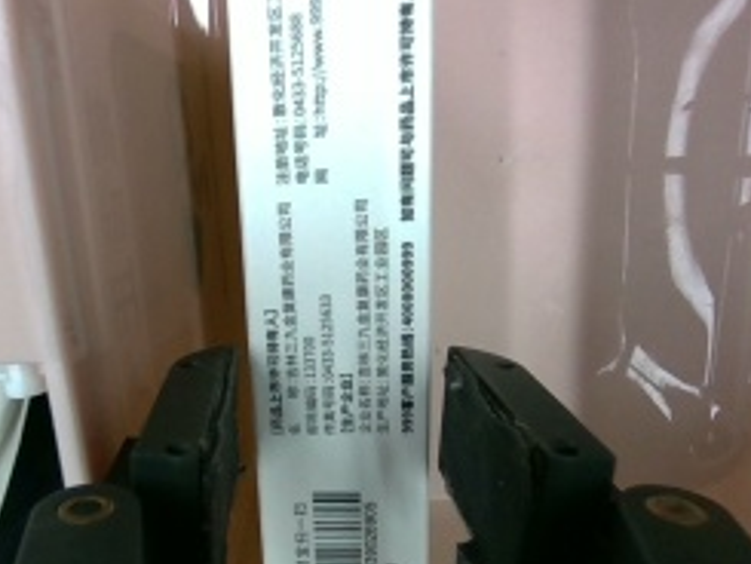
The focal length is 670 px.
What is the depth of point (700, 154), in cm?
17.7
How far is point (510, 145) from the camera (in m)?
0.181
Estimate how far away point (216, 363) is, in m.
0.094
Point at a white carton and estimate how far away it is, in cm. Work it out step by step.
Position in the image: (338, 298)
Opposite edges: (252, 357), (427, 357)
Size in pixels = 427 - 252 = 175 px
Real size ≈ 2.2 cm
Distance from the camera = focal length × real size / size in pixels = 670 × 2.2 / 175 = 8.4 cm
